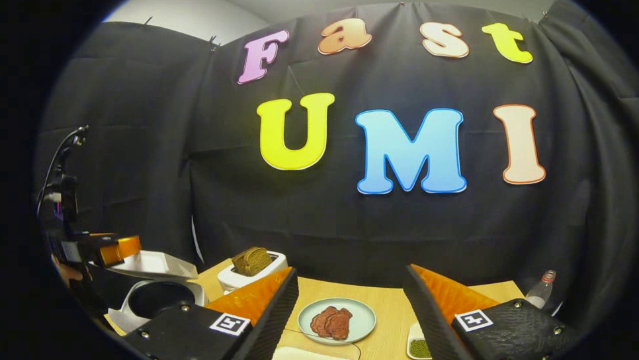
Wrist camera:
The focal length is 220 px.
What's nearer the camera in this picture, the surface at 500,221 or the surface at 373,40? The surface at 500,221
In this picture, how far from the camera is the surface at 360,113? Around 0.669 metres
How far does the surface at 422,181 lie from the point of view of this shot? Around 0.589 metres
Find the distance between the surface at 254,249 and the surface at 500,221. Around 0.748 metres
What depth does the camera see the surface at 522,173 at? Around 0.436 metres
